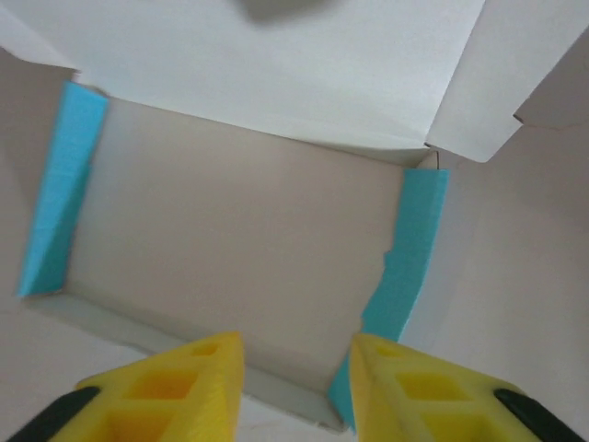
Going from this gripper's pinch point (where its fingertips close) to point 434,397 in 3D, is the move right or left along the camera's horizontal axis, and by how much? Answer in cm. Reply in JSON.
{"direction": "right", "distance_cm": 2.8}

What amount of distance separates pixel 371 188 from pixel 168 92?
11.7 centimetres

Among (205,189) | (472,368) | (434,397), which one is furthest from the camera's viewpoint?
(205,189)

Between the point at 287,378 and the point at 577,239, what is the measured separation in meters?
0.163

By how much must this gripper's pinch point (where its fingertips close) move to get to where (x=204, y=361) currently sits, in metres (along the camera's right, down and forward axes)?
(-0.019, -0.005, -0.020)

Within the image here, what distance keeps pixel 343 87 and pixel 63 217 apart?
7.51 inches

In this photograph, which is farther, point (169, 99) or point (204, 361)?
point (169, 99)

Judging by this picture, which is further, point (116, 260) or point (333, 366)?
point (116, 260)

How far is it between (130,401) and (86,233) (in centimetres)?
20.4

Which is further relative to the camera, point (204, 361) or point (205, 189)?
point (205, 189)

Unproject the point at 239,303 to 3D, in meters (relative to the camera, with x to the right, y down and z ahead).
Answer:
(-0.031, 0.048, 0.209)

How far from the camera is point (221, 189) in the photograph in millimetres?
211

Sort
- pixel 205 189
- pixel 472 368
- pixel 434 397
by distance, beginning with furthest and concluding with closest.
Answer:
pixel 205 189 > pixel 472 368 > pixel 434 397

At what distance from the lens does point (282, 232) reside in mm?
203

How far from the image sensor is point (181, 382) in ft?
0.236

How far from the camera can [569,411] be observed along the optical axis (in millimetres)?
171

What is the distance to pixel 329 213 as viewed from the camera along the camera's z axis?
196mm

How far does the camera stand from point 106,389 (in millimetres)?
64

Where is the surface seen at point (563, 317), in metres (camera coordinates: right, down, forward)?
(0.130, 0.046, 0.171)

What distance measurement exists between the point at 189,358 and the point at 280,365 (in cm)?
14.0

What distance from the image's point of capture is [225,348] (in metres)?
0.081

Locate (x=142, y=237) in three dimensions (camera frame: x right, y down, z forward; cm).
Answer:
(-9.3, 1.0, 22.4)

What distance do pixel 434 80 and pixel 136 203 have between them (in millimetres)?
185

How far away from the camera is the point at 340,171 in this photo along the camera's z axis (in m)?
0.195

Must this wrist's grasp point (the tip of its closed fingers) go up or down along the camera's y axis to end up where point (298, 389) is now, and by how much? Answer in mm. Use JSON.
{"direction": "down", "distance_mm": 61}

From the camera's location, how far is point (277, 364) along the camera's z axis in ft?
0.671

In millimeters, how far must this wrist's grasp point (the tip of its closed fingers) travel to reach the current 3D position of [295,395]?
126
